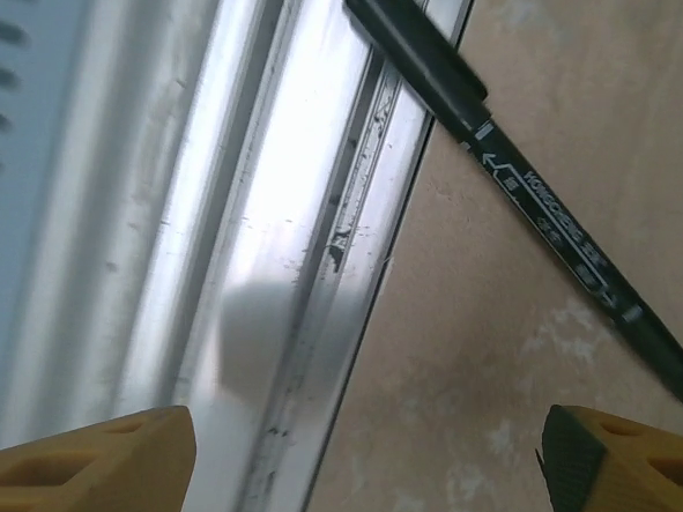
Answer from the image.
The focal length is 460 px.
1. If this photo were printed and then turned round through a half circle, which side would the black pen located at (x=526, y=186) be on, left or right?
left
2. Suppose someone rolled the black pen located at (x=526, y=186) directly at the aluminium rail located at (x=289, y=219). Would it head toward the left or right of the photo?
left
